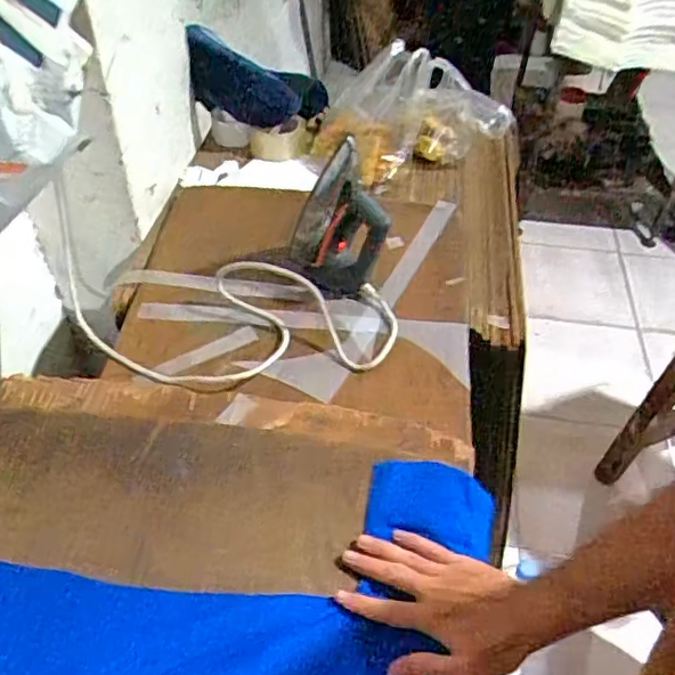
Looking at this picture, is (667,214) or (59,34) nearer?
(59,34)

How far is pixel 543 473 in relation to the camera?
1735 mm

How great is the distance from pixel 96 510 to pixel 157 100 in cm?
62.2

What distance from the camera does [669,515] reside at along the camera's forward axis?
494 millimetres

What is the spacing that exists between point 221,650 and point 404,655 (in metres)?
0.16

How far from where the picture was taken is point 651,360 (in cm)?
199.3

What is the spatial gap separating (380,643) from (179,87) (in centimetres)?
90.7

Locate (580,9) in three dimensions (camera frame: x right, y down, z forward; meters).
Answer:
(0.590, -0.795, 1.605)

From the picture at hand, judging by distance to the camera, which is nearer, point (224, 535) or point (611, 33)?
point (224, 535)

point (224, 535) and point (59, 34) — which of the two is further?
point (224, 535)

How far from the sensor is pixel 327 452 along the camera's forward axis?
740 millimetres

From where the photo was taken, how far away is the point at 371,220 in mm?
852

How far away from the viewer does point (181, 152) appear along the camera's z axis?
110.6 centimetres

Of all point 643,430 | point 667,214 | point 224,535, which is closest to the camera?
point 224,535

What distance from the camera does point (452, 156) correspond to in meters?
1.19

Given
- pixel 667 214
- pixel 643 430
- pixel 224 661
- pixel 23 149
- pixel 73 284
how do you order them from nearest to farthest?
1. pixel 23 149
2. pixel 224 661
3. pixel 73 284
4. pixel 643 430
5. pixel 667 214

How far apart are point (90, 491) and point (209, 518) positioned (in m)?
0.13

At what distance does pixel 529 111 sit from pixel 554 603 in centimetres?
217.8

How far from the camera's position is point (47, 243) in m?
1.03

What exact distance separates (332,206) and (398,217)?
0.26 meters

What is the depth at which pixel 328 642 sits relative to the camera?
0.60 meters

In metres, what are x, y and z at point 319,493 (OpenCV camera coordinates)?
(-0.019, 0.167, 0.709)

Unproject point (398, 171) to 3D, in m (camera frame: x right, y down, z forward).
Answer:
(0.103, -0.281, 1.123)
